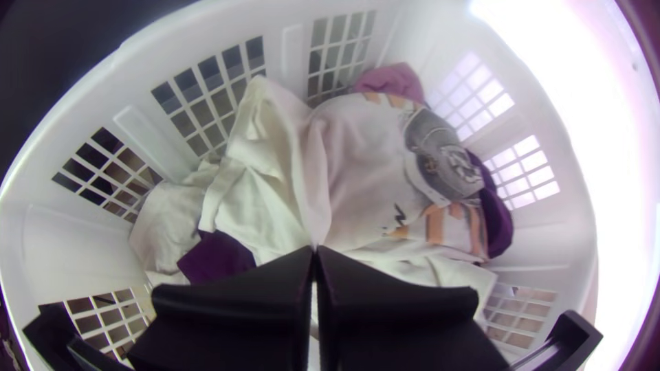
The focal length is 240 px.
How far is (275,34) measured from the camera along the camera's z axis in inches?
6.45

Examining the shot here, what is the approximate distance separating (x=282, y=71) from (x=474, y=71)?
0.220 m

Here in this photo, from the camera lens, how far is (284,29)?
0.165 meters

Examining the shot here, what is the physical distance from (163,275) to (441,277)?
10.64 inches

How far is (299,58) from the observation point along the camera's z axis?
206 millimetres

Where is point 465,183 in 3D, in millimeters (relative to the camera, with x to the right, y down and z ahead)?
(147, -7, 197)

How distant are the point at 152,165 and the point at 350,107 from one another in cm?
21.4

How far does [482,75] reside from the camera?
0.652 feet

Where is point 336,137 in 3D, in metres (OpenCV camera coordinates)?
(0.021, -0.049, 0.214)

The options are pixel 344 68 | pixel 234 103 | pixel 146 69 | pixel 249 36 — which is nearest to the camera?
pixel 146 69

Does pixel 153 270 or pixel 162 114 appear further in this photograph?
pixel 153 270

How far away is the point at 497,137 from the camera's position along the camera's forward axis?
22.4 cm

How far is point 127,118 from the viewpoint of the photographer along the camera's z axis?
137mm

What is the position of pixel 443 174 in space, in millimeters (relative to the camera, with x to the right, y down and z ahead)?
(120, -15, 196)

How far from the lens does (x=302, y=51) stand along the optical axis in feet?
0.657

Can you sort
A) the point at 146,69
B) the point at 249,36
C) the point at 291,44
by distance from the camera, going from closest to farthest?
the point at 146,69 → the point at 249,36 → the point at 291,44

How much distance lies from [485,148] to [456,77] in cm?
9.9

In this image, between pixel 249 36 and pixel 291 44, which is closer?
pixel 249 36

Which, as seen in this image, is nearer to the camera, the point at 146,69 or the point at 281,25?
the point at 146,69

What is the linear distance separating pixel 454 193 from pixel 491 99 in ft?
0.451

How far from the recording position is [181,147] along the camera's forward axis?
211mm

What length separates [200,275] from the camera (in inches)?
7.69

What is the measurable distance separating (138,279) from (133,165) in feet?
0.452
